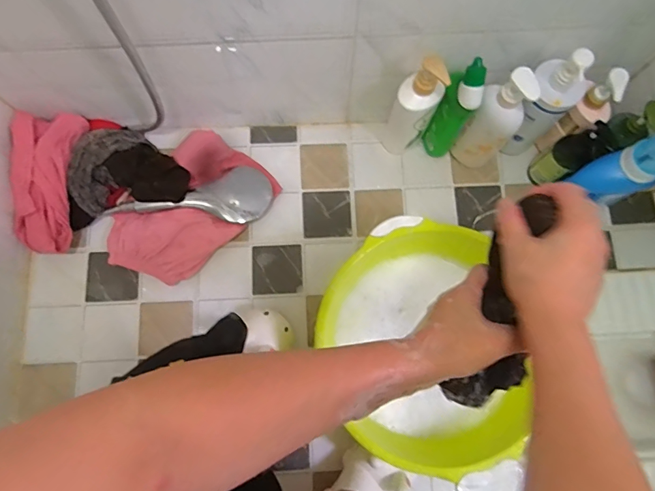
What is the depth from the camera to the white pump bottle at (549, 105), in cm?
74.2
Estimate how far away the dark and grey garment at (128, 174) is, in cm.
77.7
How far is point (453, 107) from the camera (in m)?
0.725
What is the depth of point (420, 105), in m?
0.727
